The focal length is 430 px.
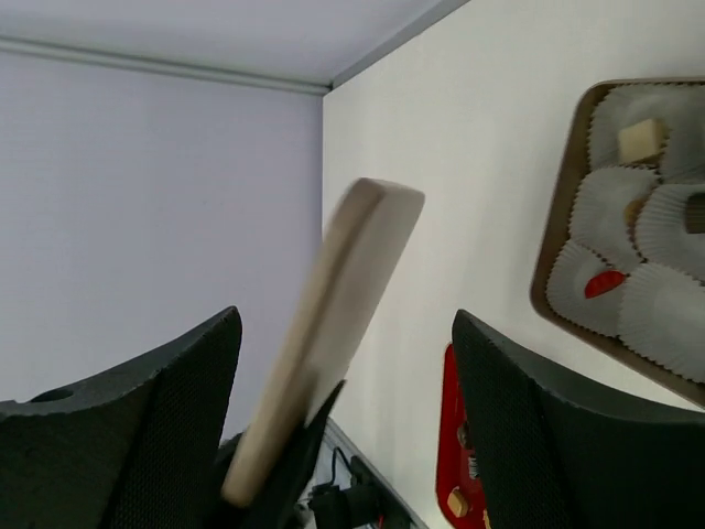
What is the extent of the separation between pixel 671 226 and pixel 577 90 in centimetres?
15.0

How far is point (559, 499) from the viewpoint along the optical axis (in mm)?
72

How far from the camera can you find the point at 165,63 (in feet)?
2.57

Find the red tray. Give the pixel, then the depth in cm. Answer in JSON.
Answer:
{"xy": [454, 443], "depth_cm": 54.3}

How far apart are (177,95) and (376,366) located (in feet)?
2.05

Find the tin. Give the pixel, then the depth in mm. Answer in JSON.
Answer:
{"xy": [562, 198], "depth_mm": 342}

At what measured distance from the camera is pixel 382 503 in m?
0.71

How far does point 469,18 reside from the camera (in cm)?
49.5

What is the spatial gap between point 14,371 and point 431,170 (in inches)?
31.37

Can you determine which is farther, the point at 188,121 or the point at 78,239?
the point at 188,121

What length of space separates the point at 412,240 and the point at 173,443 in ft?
1.81

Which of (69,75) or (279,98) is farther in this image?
(279,98)

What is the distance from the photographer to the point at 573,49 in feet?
1.24

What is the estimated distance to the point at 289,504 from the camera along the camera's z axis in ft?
0.76

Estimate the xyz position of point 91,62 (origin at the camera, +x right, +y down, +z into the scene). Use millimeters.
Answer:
(-459, -353, 747)

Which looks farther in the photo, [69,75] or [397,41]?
[69,75]

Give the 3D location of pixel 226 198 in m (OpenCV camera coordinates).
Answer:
(-0.261, -0.133, 0.880)

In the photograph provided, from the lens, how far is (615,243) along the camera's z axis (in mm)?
337

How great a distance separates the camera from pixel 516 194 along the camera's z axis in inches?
17.45

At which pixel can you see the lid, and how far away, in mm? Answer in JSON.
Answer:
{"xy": [336, 309], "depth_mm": 198}
